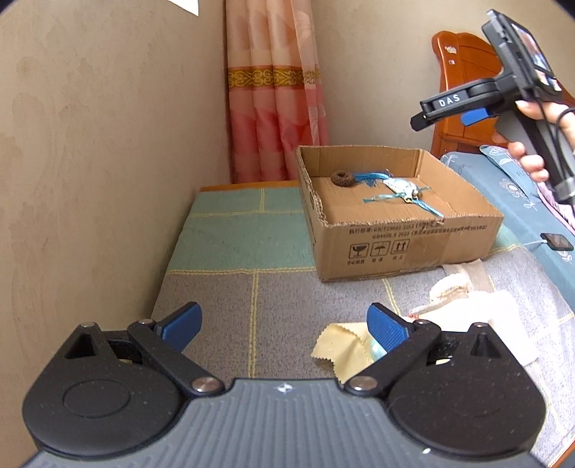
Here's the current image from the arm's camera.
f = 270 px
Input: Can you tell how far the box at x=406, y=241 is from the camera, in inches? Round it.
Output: About 10 in
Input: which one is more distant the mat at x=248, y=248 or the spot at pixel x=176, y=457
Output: The mat at x=248, y=248
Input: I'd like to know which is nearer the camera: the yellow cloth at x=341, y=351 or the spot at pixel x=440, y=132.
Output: The yellow cloth at x=341, y=351
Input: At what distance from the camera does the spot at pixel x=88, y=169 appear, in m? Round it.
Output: About 0.17 m
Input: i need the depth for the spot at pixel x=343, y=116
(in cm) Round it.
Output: About 113 cm
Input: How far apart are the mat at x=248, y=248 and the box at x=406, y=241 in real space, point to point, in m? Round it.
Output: About 0.19 m
